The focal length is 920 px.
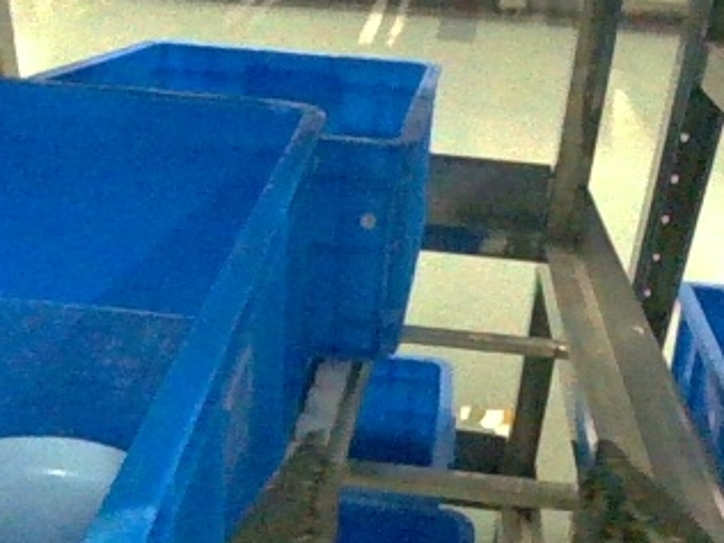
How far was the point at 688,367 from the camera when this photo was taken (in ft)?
3.401

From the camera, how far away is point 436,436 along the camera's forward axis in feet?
3.365

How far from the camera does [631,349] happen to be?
65.3 centimetres

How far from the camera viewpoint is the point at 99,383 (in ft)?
1.894

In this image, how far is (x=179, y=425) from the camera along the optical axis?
0.272 meters

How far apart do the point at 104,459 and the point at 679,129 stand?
0.682 meters

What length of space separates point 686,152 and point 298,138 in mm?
563

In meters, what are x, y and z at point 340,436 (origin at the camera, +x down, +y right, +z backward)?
(0.109, -0.014, -0.606)

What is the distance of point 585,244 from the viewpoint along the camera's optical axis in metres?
0.922

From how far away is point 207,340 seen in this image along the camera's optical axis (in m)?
0.319

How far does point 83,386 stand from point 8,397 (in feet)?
0.146

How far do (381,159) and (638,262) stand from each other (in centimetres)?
47.7

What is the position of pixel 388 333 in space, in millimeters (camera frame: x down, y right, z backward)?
(46, 19, -679)

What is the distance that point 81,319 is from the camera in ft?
2.093

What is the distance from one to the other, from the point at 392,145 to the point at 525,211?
0.437 m

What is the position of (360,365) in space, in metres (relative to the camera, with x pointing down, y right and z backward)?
(0.070, -0.001, -0.688)

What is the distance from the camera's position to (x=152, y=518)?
0.232 metres
